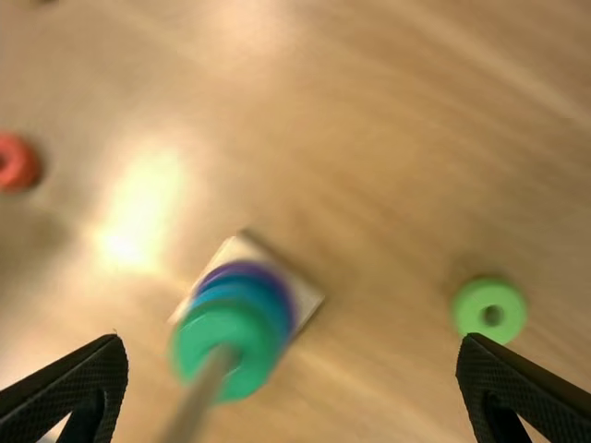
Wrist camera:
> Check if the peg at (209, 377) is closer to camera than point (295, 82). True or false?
true
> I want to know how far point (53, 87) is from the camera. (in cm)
27.8 cm
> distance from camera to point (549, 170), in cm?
27.3 cm
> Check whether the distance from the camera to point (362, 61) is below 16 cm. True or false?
false
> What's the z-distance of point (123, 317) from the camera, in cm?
29.5 cm
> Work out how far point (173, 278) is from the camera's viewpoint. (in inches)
11.4 in
